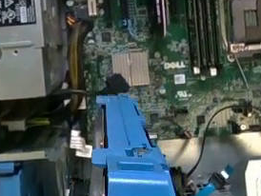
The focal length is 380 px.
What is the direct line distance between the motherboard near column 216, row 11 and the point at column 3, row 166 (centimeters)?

around 31.1 centimeters

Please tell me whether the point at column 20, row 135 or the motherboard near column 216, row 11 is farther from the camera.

the motherboard near column 216, row 11

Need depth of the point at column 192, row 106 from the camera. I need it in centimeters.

around 48.9 centimeters

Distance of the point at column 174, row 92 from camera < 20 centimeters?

no

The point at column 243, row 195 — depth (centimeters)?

around 43.0 centimeters

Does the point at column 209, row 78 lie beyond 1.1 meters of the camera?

no

